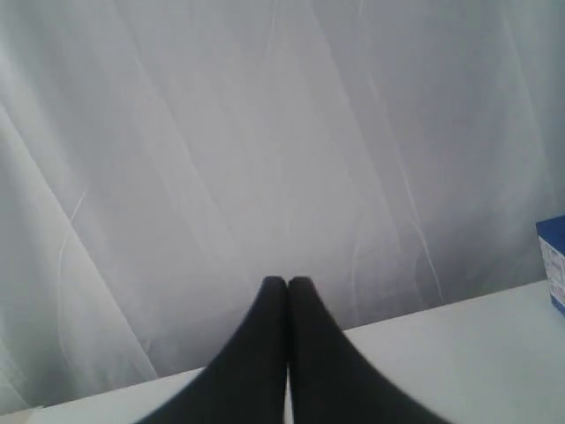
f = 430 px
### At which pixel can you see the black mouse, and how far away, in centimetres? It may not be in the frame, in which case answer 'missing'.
missing

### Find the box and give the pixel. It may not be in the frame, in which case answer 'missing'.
x=553, y=261

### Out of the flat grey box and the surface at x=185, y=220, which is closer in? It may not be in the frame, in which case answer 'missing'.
missing

